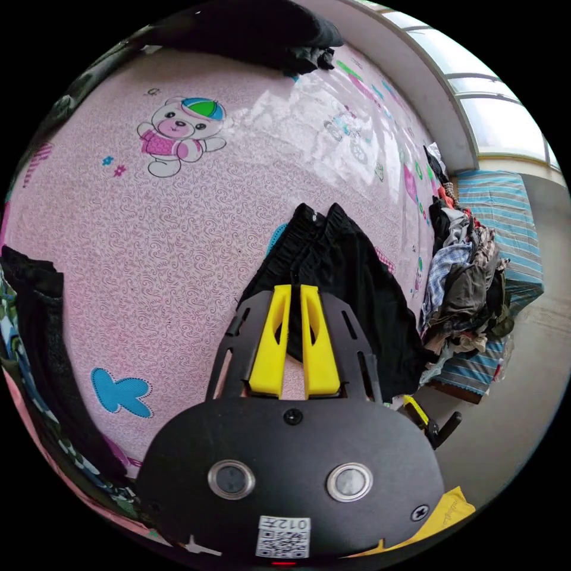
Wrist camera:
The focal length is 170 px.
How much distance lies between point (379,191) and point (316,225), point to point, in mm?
About 282 mm apart.
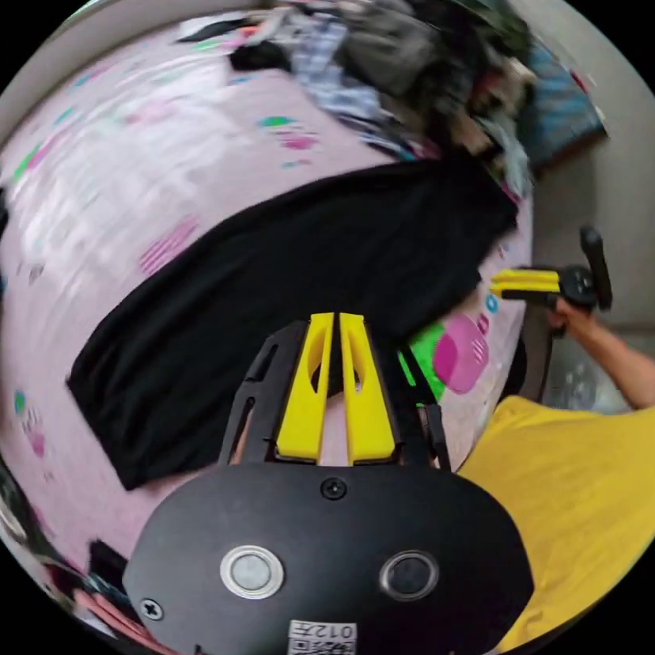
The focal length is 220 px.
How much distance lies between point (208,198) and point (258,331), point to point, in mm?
About 244 mm apart.
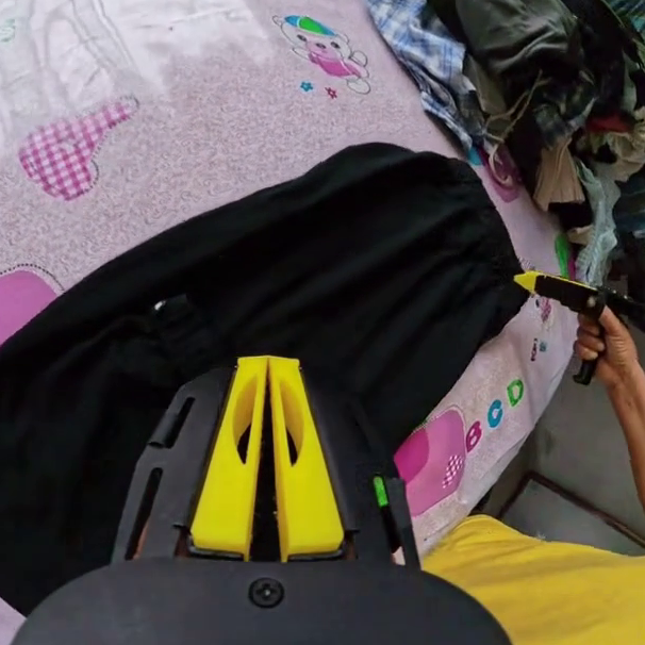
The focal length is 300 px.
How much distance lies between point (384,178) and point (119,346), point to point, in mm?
About 322 mm apart.
